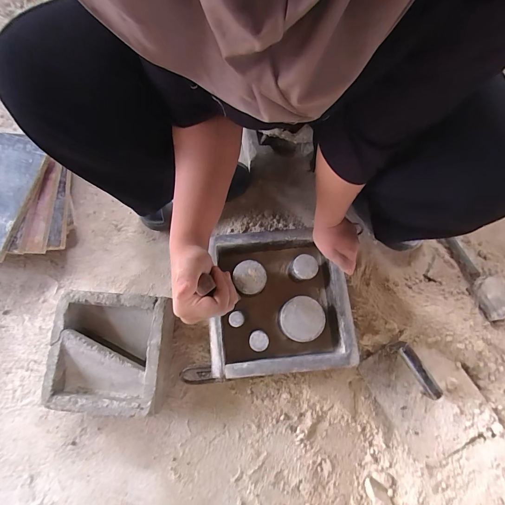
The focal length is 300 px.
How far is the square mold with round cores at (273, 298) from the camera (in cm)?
54.7
